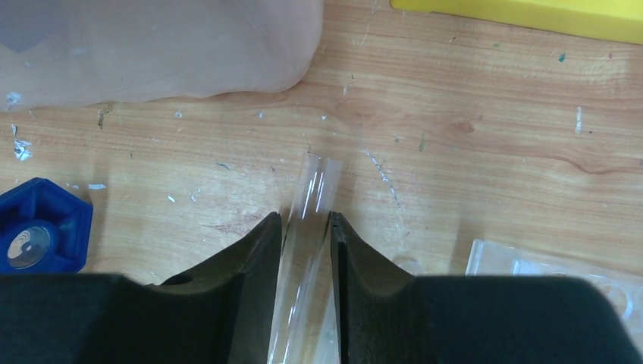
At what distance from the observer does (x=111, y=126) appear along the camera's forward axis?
157 mm

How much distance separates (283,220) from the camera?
0.503 ft

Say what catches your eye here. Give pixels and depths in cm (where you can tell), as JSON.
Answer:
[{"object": "clear tray", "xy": [497, 262]}, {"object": "clear tube", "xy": [311, 189]}, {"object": "blue cap", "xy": [38, 235], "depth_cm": 13.7}]

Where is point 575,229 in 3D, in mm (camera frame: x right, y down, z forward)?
(117, 22, 146)

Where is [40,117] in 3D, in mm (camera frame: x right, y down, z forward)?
(-137, -31, 159)

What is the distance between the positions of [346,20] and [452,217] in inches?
4.04

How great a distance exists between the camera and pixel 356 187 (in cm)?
15.1

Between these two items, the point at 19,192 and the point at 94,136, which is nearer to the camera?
the point at 19,192

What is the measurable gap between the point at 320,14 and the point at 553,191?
13.3cm

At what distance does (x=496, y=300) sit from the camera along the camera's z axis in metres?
0.032

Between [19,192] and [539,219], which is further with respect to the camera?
[539,219]

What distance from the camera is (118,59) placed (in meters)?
0.152

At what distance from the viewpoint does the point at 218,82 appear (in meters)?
0.151

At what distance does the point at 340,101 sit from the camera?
150mm

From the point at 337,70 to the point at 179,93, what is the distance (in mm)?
75

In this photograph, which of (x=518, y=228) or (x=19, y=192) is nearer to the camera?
(x=19, y=192)

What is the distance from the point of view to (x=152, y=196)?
157 millimetres
